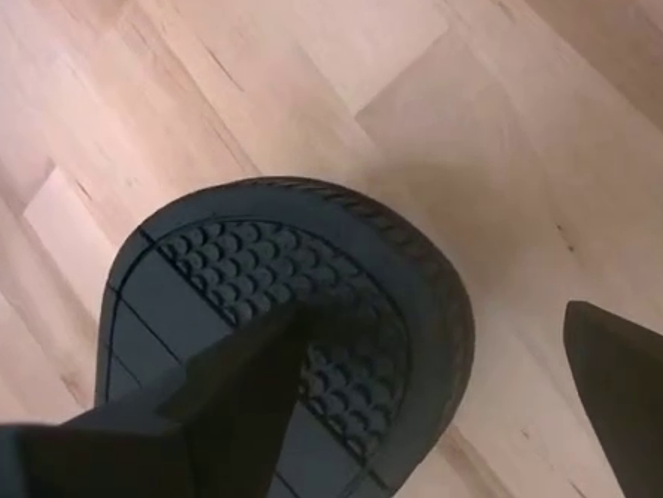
Figure out the three-component gripper-frame offset to the black slide at pixel (261, 246).
Options: left: 0.04 m / up: 0.01 m / forward: 0.01 m | right: 0.04 m / up: 0.01 m / forward: 0.01 m
left: 0.04 m / up: 0.01 m / forward: 0.01 m

